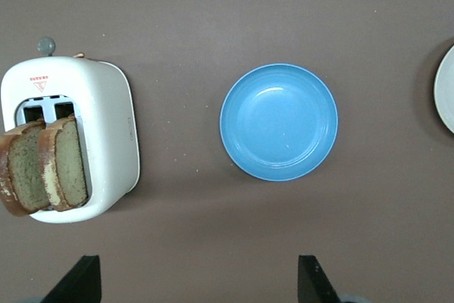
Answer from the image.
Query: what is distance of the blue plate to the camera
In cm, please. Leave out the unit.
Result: 57.8
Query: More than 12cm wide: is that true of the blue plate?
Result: yes
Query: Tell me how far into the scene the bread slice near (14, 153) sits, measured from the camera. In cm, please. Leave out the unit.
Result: 37.4
